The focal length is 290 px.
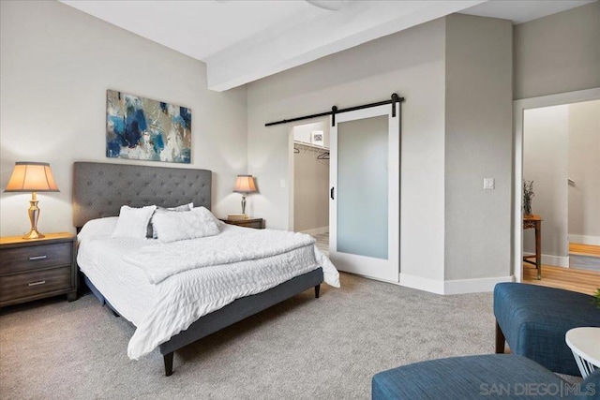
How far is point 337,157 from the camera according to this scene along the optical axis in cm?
381

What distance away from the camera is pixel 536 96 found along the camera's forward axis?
10.3 ft

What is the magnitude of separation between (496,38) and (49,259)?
501cm

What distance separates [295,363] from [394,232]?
6.51 ft

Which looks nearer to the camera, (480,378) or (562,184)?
(480,378)

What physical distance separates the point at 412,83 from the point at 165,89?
3073mm

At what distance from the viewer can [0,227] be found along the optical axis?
2.68 m

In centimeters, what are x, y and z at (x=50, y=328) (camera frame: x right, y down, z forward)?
(-197, 101, 227)

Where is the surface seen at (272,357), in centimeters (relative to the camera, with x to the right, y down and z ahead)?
(-18, 103, 189)

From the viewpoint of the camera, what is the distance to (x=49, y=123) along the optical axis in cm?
291

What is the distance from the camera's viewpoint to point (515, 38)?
3.28 metres

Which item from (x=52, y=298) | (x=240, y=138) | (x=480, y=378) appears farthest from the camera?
(x=240, y=138)

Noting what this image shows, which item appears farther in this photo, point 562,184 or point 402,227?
point 562,184

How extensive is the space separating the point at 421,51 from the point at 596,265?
12.1ft

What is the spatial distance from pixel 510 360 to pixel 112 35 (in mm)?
4452

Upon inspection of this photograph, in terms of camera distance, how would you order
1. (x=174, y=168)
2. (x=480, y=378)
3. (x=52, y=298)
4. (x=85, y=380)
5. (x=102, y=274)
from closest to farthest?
(x=480, y=378), (x=85, y=380), (x=102, y=274), (x=52, y=298), (x=174, y=168)

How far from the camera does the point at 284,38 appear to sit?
10.6 ft

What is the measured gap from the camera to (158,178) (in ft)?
12.0

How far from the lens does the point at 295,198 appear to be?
582cm

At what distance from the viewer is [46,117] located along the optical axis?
114 inches

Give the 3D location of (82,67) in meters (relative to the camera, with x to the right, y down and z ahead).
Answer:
(-2.33, -1.42, 3.10)

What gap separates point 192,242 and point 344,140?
2.24 meters

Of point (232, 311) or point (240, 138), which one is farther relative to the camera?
point (240, 138)
